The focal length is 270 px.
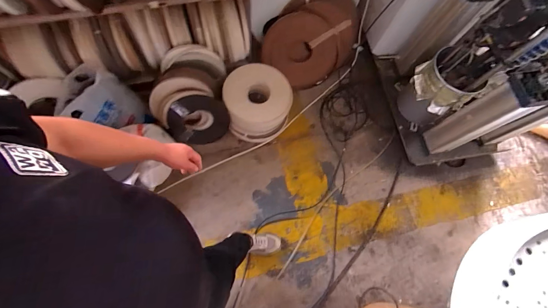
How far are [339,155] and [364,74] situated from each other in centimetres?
54.7

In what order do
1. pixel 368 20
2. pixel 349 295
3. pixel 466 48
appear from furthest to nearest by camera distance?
pixel 368 20
pixel 349 295
pixel 466 48

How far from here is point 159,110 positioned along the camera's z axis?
1423mm

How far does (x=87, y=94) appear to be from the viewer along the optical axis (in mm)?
1263

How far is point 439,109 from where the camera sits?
4.678ft

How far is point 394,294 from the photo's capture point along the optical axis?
1431 mm

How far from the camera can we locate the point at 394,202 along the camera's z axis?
1602 mm

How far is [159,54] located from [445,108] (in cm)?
148.4

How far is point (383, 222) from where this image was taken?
1580 mm

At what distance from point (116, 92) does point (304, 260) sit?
4.169 feet

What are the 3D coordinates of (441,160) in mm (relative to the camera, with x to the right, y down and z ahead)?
(953, 40, 1561)

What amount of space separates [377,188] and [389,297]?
0.56 meters

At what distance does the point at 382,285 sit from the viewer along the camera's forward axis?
1.43 metres

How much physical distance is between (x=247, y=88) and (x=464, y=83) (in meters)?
1.08

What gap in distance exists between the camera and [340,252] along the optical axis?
58.54 inches

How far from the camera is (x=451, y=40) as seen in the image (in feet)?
4.42

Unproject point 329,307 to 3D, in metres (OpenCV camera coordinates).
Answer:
(0.292, 0.802, 1.430)

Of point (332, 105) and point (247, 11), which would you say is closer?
point (247, 11)

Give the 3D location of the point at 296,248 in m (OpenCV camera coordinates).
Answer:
(0.122, 0.506, 1.464)

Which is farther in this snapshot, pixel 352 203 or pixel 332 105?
pixel 332 105

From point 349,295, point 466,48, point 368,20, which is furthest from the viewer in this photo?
point 368,20

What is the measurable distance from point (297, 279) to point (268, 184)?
0.52 meters
